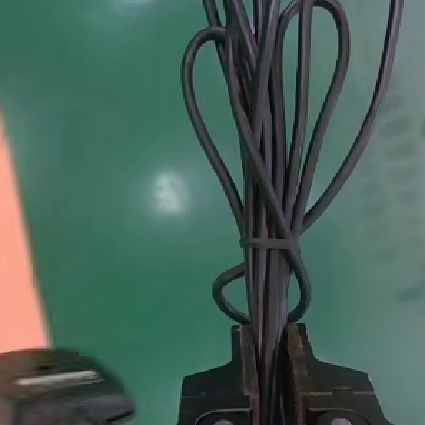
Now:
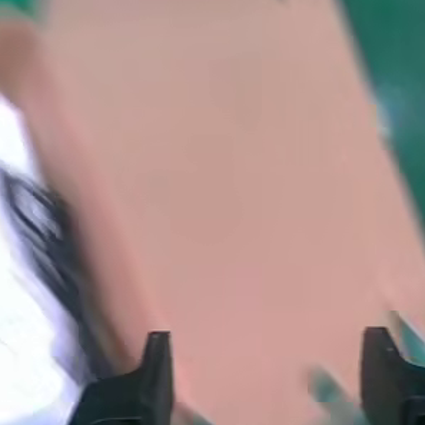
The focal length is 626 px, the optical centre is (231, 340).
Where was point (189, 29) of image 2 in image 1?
out of view
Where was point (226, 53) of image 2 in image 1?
out of view
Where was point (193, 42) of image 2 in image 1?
out of view
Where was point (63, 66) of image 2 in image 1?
out of view
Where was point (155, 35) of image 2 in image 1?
out of view
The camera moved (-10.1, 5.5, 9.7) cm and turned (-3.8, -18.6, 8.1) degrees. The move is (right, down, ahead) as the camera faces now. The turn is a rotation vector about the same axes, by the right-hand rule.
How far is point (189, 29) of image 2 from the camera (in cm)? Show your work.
Same point in image 1: out of view, so can't triangulate
Depth by eye ≈ 36.2 cm
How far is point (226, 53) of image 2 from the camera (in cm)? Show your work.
Same point in image 1: out of view, so can't triangulate
Depth by eye ≈ 37.2 cm
